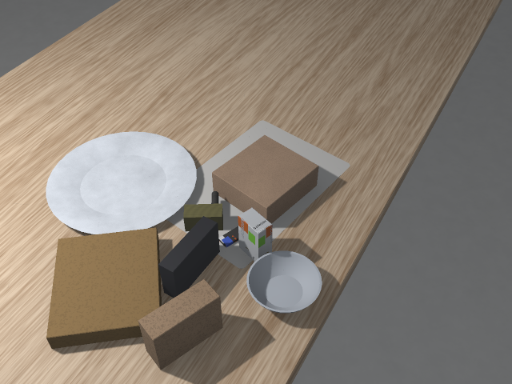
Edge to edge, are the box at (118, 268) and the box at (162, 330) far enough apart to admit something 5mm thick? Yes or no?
yes

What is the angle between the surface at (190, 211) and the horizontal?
about 0 degrees

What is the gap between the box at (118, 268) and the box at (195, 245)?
about 4mm

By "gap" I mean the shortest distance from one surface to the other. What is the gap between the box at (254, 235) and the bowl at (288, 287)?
about 8mm

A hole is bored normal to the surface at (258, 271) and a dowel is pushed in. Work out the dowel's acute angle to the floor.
about 34 degrees

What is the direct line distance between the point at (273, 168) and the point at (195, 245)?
about 218mm

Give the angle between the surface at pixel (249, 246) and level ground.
about 90 degrees

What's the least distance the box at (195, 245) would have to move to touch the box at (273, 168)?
about 86mm

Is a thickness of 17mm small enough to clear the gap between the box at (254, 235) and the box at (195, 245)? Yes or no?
yes

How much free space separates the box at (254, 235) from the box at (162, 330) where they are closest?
about 109mm

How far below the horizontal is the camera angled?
about 45 degrees

